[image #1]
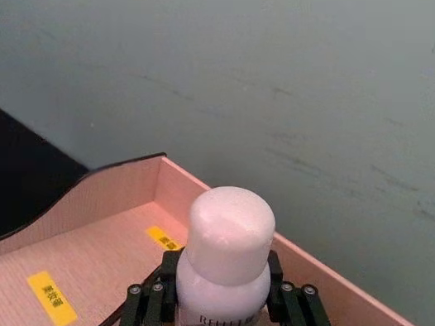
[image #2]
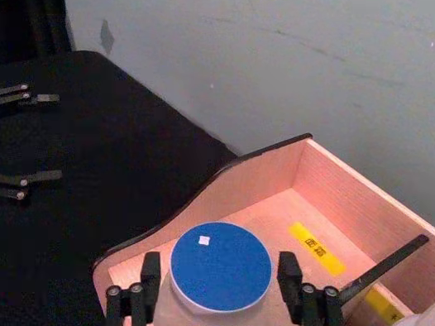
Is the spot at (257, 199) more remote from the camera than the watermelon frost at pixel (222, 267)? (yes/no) yes
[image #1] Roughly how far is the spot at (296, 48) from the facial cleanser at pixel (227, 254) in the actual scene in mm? 233
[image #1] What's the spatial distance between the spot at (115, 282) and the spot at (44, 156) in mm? 372
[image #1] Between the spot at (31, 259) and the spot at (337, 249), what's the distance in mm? 272
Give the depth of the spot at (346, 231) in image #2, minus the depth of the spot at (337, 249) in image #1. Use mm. -67
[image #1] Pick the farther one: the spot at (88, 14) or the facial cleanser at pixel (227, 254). spot at (88, 14)
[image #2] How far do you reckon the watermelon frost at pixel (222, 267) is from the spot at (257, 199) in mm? 125
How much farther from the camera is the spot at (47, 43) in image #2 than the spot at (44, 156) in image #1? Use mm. 259
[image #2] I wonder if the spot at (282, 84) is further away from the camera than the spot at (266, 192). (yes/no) yes
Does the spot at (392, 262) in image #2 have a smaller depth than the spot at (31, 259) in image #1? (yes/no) yes
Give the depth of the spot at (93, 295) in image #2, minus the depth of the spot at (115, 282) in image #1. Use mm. 51
